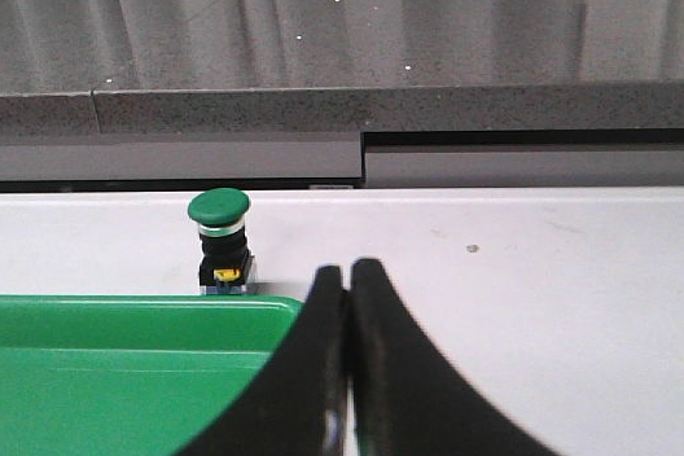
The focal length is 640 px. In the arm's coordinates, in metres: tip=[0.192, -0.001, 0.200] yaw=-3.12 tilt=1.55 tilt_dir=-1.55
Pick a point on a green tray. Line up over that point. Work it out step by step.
Green tray: at (43, 377)
Spot straight below the gripper: below the image
Error right in the image ≈ -0.187 m
Error up in the image ≈ 0.198 m
Image right, in the arm's axes = (cos(yaw), sin(yaw)) = (cos(-3.12), sin(-3.12)) = (-1.000, -0.022)
Image up, in the arm's axes = (-sin(yaw), cos(yaw)) = (0.022, -1.000)
Move = error right · image right + error up · image up = -0.187 · (-1.000, -0.022) + 0.198 · (0.022, -1.000) = (0.191, -0.194) m
New position = tip + move = (0.192, -0.001) + (0.191, -0.194) = (0.383, -0.195) m
Distance to move = √(0.191² + (-0.194)²) = 0.272 m
Lined up before moving (within 0.02 m)? 0.272 ≥ 0.02, so no
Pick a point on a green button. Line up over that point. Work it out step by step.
Green button: at (219, 206)
Spot straight below the gripper: below the image
Error right in the image ≈ -0.087 m
Error up in the image ≈ 0.252 m
Image right, in the arm's axes = (cos(yaw), sin(yaw)) = (cos(-3.12), sin(-3.12)) = (-1.000, -0.022)
Image up, in the arm's axes = (-sin(yaw), cos(yaw)) = (0.022, -1.000)
Move = error right · image right + error up · image up = -0.087 · (-1.000, -0.022) + 0.252 · (0.022, -1.000) = (0.093, -0.250) m
New position = tip + move = (0.192, -0.001) + (0.093, -0.250) = (0.285, -0.251) m
Distance to move = √(0.093² + (-0.250)²) = 0.267 m
Lined up before moving (within 0.02 m)? 0.267 ≥ 0.02, so no
